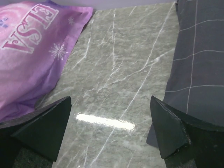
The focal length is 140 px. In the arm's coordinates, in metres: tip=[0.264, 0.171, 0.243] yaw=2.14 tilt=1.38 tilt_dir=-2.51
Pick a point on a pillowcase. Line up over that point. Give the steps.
Pillowcase: at (34, 52)
Spot straight below the gripper: (141, 132)
Gap right in the image ≈ -0.320 m
Gap up in the image ≈ 0.255 m
Image right, in the arm's axes = (cos(yaw), sin(yaw)) = (cos(2.14), sin(2.14)) = (-0.539, 0.842)
Image up, in the arm's axes = (-sin(yaw), cos(yaw)) = (-0.842, -0.539)
Move = gap right × image right + gap up × image up = -0.320 × (-0.539, 0.842) + 0.255 × (-0.842, -0.539) = (-0.042, -0.407) m
New position = tip + move = (0.264, 0.171) + (-0.042, -0.407) = (0.222, -0.236) m
Length of the move = √((-0.042)² + (-0.407)²) = 0.409 m
Lined up to begin with (within 0.02 m)? 0.409 ≥ 0.02, so no
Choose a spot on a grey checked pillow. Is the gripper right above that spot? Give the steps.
Grey checked pillow: at (199, 52)
Spot straight below the gripper: (141, 132)
Gap right in the image ≈ 0.162 m
Gap up in the image ≈ 0.164 m
Image right, in the arm's axes = (cos(yaw), sin(yaw)) = (cos(2.14), sin(2.14)) = (-0.539, 0.842)
Image up, in the arm's axes = (-sin(yaw), cos(yaw)) = (-0.842, -0.539)
Move = gap right × image right + gap up × image up = 0.162 × (-0.539, 0.842) + 0.164 × (-0.842, -0.539) = (-0.225, 0.048) m
New position = tip + move = (0.264, 0.171) + (-0.225, 0.048) = (0.039, 0.219) m
Length of the move = √((-0.225)² + 0.048²) = 0.230 m
Lined up (within 0.02 m)? 0.230 ≥ 0.02, so no
